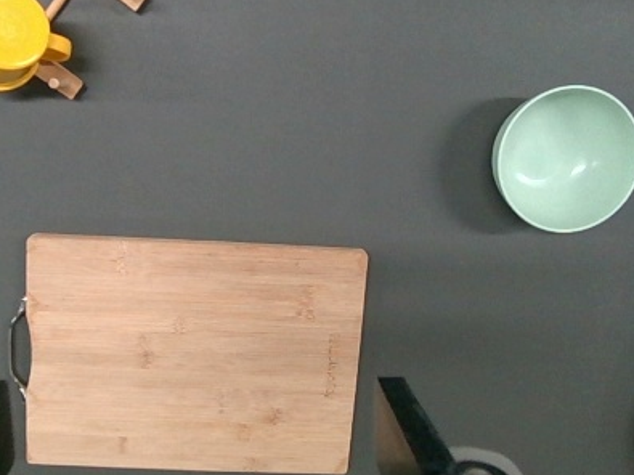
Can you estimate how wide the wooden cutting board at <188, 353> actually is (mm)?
323 mm
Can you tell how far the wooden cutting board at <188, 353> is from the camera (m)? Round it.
0.62 m
